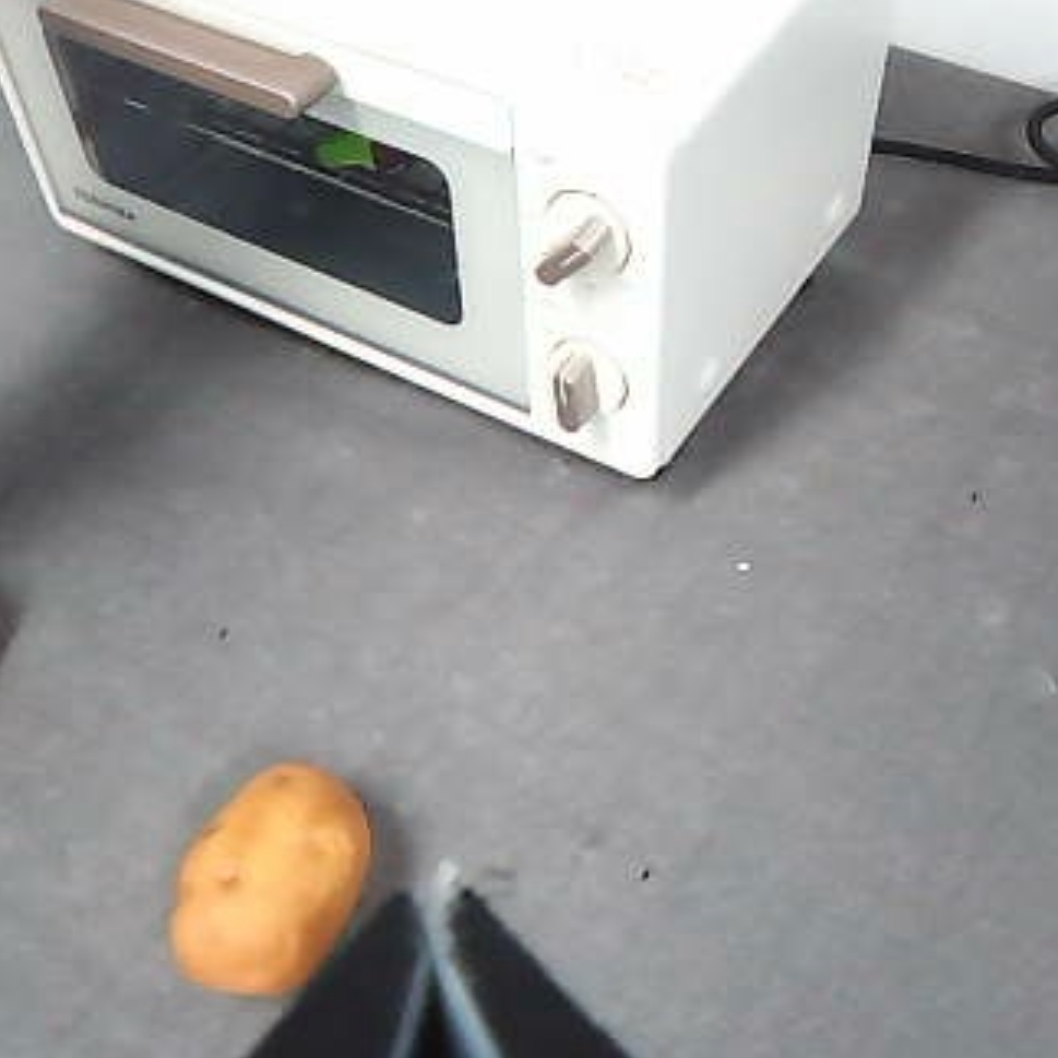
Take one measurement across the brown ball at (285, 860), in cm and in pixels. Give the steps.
True span ≈ 9.0 cm
Edges: (204, 983), (342, 776)
Span in pixels = √((342 − 204)² + (983 − 776)²) = 249 px
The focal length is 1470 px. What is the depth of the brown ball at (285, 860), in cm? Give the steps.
Distance = focal length × true span ÷ span in pixels = 1470 × 9.0 ÷ 249 = 53.1 cm
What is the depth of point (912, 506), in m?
0.659
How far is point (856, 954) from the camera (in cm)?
54.4
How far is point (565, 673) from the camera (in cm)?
62.5
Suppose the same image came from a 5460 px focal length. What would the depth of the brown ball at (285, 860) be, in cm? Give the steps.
Distance = focal length × true span ÷ span in pixels = 5460 × 9.0 ÷ 249 = 197.3 cm
